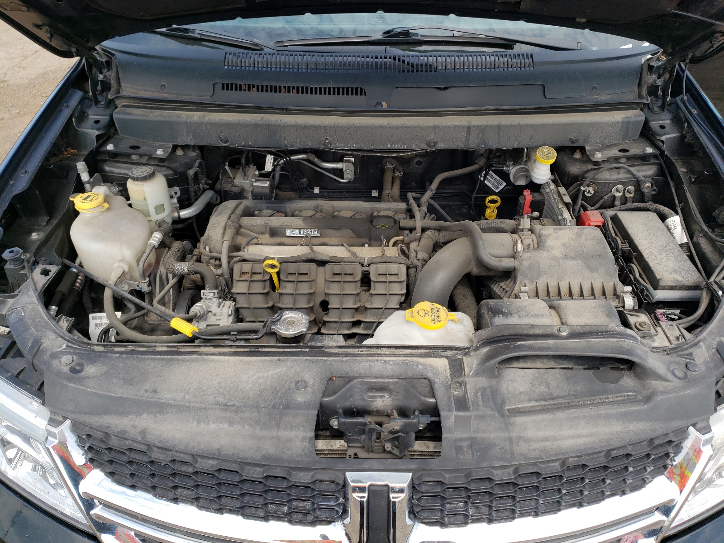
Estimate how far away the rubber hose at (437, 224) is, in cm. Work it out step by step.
Edges: (399, 225), (518, 225)
True size ≈ 28.5 cm
Size in pixels = 518 − 399 = 119 px
Focal length ≈ 540 px
Depth = focal length × true size ÷ size in pixels = 540 × 28.5 ÷ 119 = 129.3 cm
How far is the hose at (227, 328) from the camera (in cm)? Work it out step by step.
Edges: (200, 332), (261, 327)
True size ≈ 11.1 cm
Size in pixels = √((261 − 200)² + (332 − 327)²) = 61 px
Depth = focal length × true size ÷ size in pixels = 540 × 11.1 ÷ 61 = 98.3 cm
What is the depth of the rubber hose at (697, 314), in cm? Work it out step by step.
Edges: (711, 292), (680, 326)
True size ≈ 9.0 cm
Size in pixels = √((711 − 680)² + (326 − 292)²) = 46 px
Depth = focal length × true size ÷ size in pixels = 540 × 9.0 ÷ 46 = 105.7 cm
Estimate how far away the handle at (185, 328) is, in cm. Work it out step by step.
Edges: (172, 318), (196, 331)
True size ≈ 4.8 cm
Size in pixels = √((196 − 172)² + (331 − 318)²) = 27 px
Depth = focal length × true size ÷ size in pixels = 540 × 4.8 ÷ 27 = 96.0 cm
